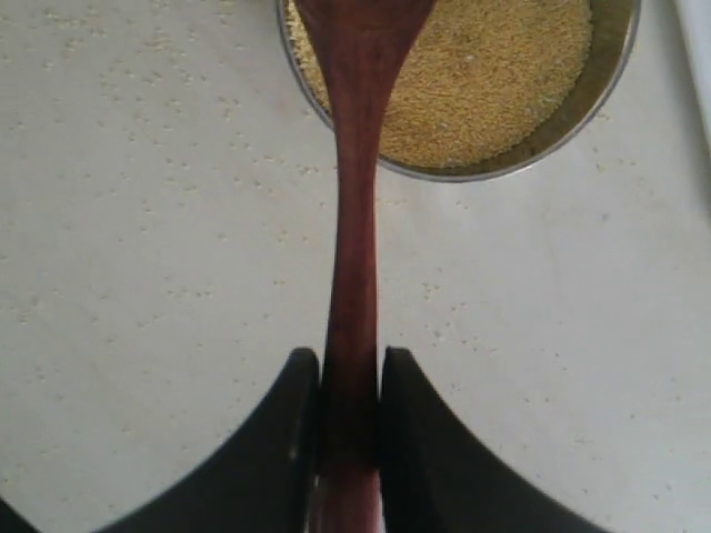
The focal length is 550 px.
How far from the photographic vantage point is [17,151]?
26.0 cm

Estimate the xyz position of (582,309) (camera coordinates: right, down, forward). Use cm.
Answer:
(12.7, 3.7, 30.5)

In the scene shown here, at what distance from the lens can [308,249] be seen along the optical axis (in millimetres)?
283

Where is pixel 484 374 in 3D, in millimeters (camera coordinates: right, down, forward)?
(73, 73, 306)

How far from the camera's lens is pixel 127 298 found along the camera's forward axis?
278mm

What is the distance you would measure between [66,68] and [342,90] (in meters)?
0.197

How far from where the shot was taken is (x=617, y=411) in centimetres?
31.9

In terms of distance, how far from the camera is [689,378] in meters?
0.320

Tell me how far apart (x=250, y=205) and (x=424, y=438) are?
0.689 ft

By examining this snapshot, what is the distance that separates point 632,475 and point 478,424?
0.102 metres

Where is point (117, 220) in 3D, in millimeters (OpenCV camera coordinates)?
(-116, -11, 271)

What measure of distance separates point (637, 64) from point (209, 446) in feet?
0.989

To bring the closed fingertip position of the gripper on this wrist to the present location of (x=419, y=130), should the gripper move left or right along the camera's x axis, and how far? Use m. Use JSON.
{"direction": "right", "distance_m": 0.028}

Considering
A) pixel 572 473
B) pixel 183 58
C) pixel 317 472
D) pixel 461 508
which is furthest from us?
pixel 572 473

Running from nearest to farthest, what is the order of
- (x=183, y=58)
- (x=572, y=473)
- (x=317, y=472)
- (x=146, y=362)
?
(x=317, y=472) < (x=183, y=58) < (x=146, y=362) < (x=572, y=473)

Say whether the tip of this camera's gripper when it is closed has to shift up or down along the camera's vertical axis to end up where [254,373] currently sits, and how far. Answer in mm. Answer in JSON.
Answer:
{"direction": "down", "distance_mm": 38}

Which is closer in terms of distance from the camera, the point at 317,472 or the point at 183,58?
the point at 317,472

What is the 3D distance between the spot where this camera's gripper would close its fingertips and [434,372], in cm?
19.2

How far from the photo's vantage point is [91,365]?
282mm

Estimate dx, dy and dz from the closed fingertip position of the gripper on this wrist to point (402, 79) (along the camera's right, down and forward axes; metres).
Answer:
(0.021, -0.101, 0.110)

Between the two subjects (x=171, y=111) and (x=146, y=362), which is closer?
(x=171, y=111)

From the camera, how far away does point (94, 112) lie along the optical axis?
0.856 feet

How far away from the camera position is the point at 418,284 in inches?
11.53

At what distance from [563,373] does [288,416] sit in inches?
10.34

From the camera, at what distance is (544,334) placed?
0.306 metres

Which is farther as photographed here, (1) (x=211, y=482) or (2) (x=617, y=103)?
(2) (x=617, y=103)
